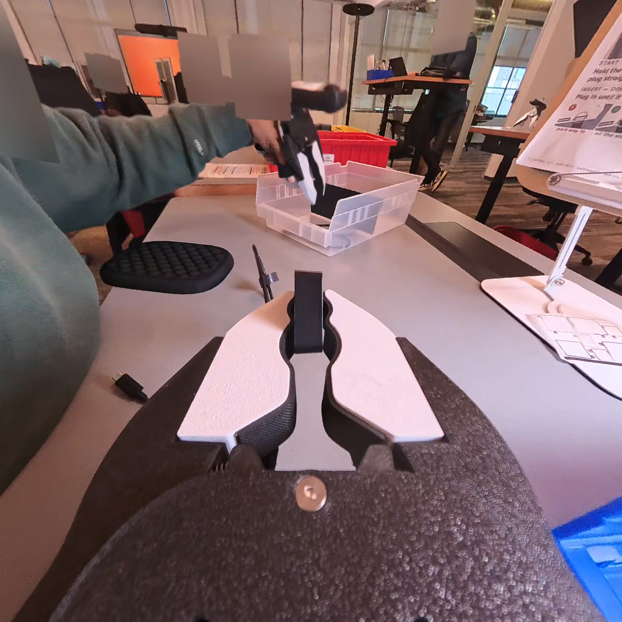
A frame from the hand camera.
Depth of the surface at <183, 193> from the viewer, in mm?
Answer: 721 millimetres, roughly.
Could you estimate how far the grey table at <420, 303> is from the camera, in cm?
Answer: Estimated at 37.4 centimetres.
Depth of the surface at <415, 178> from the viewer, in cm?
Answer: Estimated at 53.8 centimetres.
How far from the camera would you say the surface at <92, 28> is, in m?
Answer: I'd estimate 4.323 metres.
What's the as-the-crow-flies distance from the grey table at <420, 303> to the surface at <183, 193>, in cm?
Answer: Around 69.2 centimetres.
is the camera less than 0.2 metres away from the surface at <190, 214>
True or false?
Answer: False.
